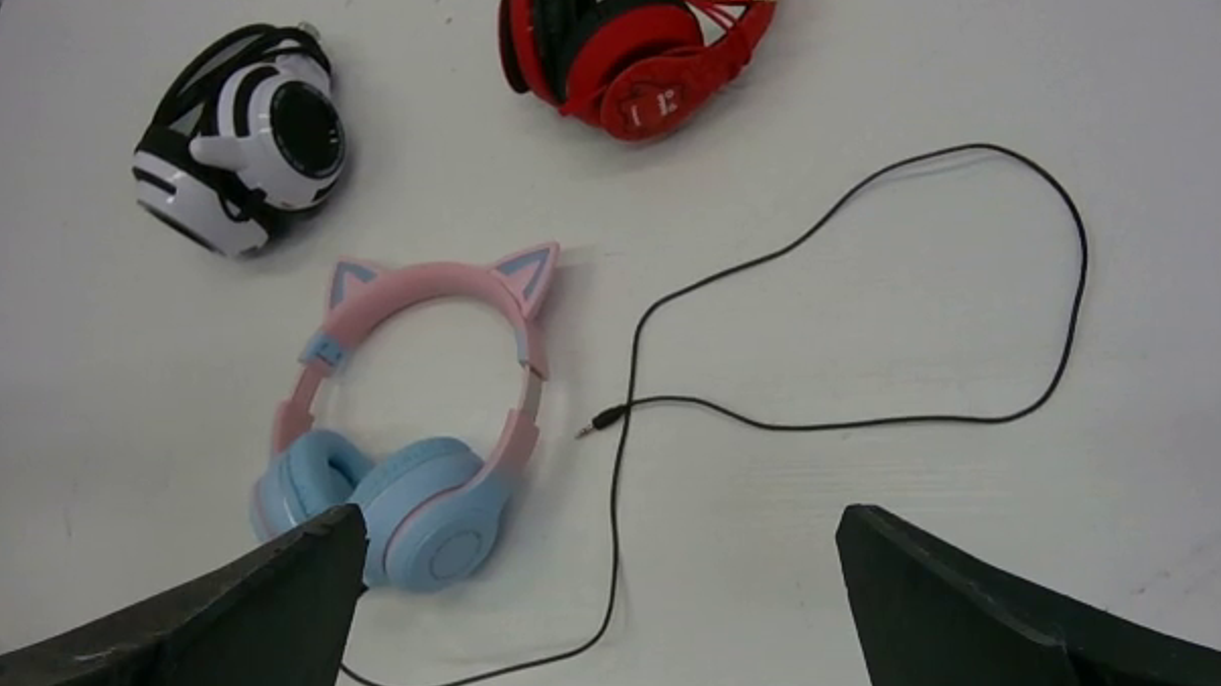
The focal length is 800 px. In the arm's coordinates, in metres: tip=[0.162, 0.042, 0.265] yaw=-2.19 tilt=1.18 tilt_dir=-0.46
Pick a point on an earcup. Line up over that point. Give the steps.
Earcup: at (641, 23)
Going straight down, the gripper lands at: (805, 592)
Offset right in the picture ≈ -0.049 m
Offset up in the picture ≈ 0.295 m
Picture right, in the arm's axes = (cos(yaw), sin(yaw)) = (cos(-2.19), sin(-2.19)) = (-0.580, -0.814)
Picture up, in the arm's axes = (-sin(yaw), cos(yaw)) = (0.814, -0.580)
Move = offset right × picture right + offset up × picture up = -0.049 × (-0.580, -0.814) + 0.295 × (0.814, -0.580) = (0.269, -0.131) m
Target = tip + move = (0.162, 0.042) + (0.269, -0.131) = (0.431, -0.089) m
Distance to move = √(0.269² + (-0.131)²) = 0.299 m
Already lined up (within 0.02 m)? 0.299 ≥ 0.02, so no
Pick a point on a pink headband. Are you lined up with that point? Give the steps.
Pink headband: at (366, 293)
Going straight down, the gripper lands at: (805, 592)
Offset right in the picture ≈ -0.266 m
Offset up in the picture ≈ 0.200 m
Picture right, in the arm's axes = (cos(yaw), sin(yaw)) = (cos(-2.19), sin(-2.19)) = (-0.580, -0.814)
Picture up, in the arm's axes = (-sin(yaw), cos(yaw)) = (0.814, -0.580)
Move = offset right × picture right + offset up × picture up = -0.266 × (-0.580, -0.814) + 0.200 × (0.814, -0.580) = (0.317, 0.101) m
Target = tip + move = (0.162, 0.042) + (0.317, 0.101) = (0.479, 0.143) m
Distance to move = √(0.317² + 0.101²) = 0.333 m
Lined up (within 0.02 m)? 0.333 ≥ 0.02, so no
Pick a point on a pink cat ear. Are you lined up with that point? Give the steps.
Pink cat ear: at (528, 270)
Going straight down, the gripper lands at: (805, 592)
Offset right in the picture ≈ -0.145 m
Offset up in the picture ≈ 0.191 m
Picture right, in the arm's axes = (cos(yaw), sin(yaw)) = (cos(-2.19), sin(-2.19)) = (-0.580, -0.814)
Picture up, in the arm's axes = (-sin(yaw), cos(yaw)) = (0.814, -0.580)
Move = offset right × picture right + offset up × picture up = -0.145 × (-0.580, -0.814) + 0.191 × (0.814, -0.580) = (0.240, 0.007) m
Target = tip + move = (0.162, 0.042) + (0.240, 0.007) = (0.402, 0.049) m
Distance to move = √(0.240² + 0.007²) = 0.240 m
Lined up (within 0.02 m)? 0.240 ≥ 0.02, so no
